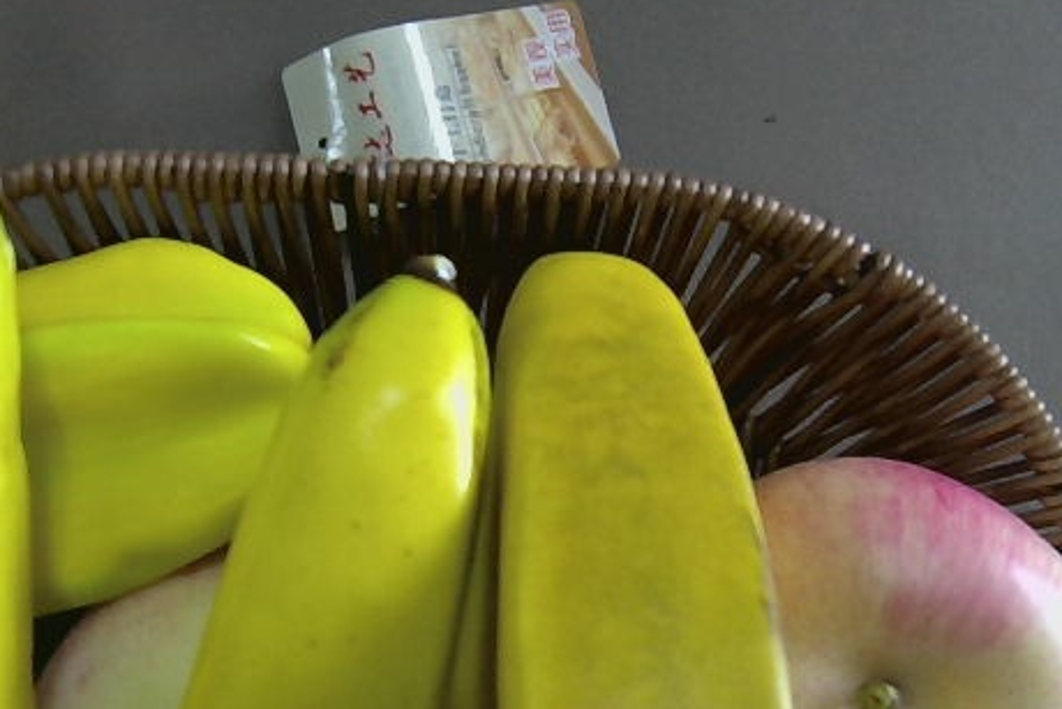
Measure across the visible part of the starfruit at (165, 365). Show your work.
Physical span ≈ 6.3 cm
Edge pixels: (158, 242), (177, 569)
Apparent span = √((177 − 158)² + (569 − 242)²) = 328 px
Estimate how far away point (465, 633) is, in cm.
14.8
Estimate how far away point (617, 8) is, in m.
0.25
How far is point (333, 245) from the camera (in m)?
0.22
